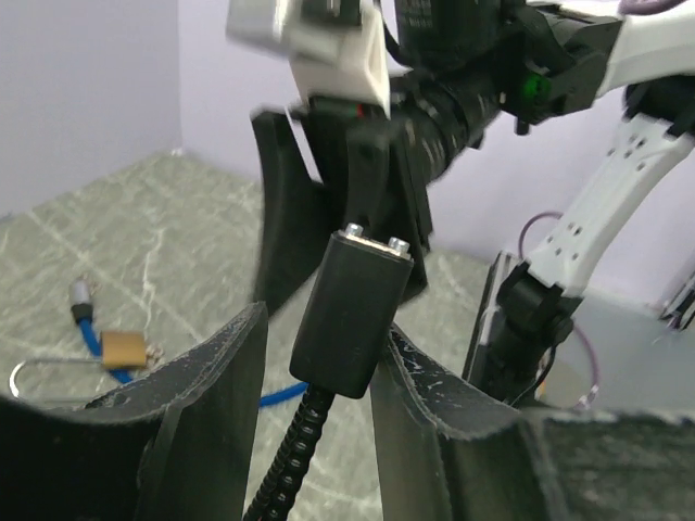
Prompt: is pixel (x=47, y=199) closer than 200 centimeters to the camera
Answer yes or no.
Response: yes

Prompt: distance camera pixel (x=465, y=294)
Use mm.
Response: 760 millimeters

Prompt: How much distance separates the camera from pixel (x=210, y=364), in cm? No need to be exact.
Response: 9 centimeters

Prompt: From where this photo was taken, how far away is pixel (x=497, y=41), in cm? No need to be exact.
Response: 27 centimeters

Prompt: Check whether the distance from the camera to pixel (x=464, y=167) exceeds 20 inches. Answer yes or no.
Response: yes

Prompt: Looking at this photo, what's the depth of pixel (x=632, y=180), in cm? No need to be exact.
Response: 48 centimeters

